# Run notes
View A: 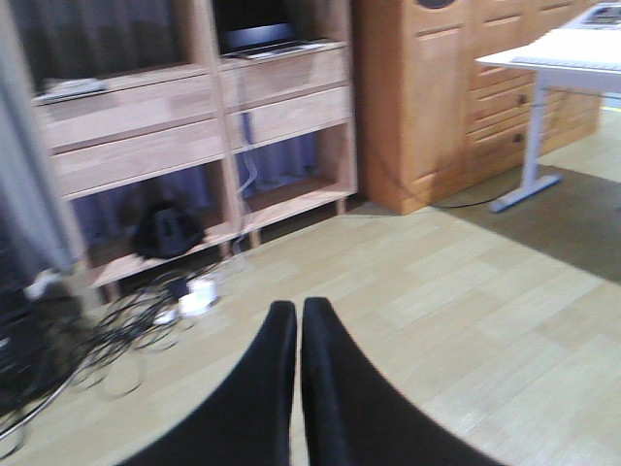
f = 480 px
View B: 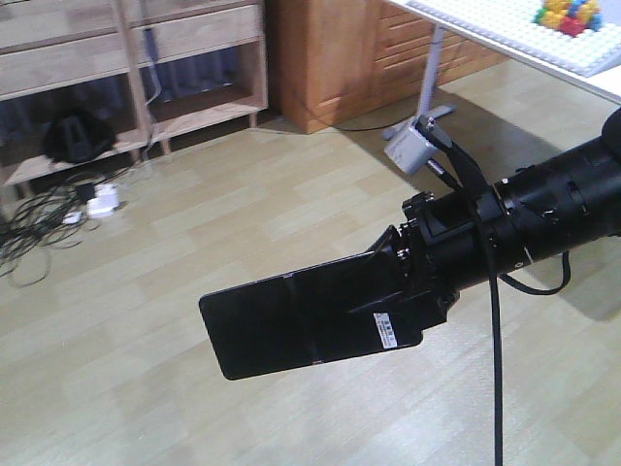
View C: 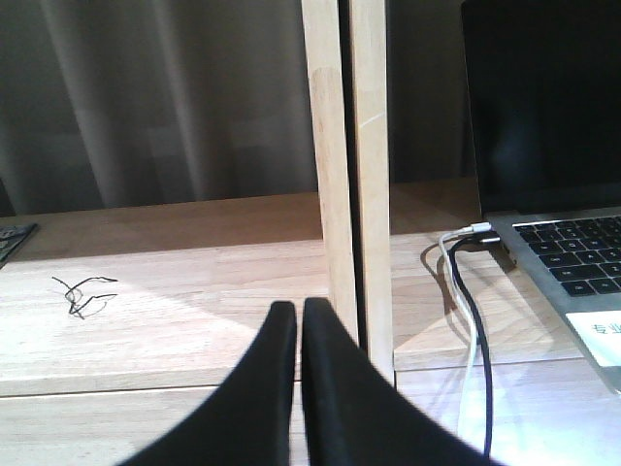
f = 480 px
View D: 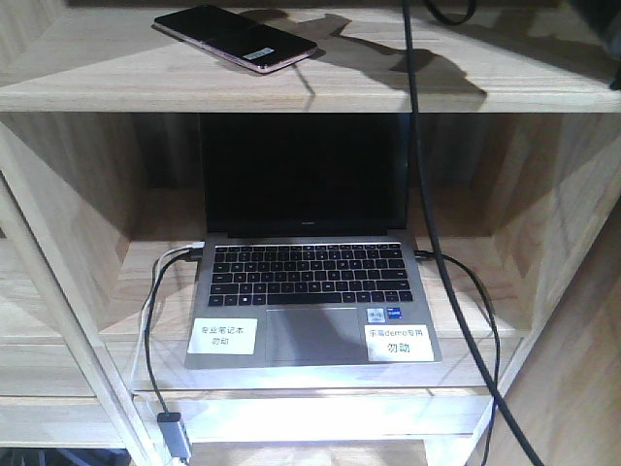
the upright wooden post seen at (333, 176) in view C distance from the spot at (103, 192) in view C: 0.5 meters
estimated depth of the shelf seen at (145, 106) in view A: 1.5 meters
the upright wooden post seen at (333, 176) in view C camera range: 0.3 meters
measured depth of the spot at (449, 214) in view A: 2.1 meters
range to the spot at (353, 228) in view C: 0.3 meters
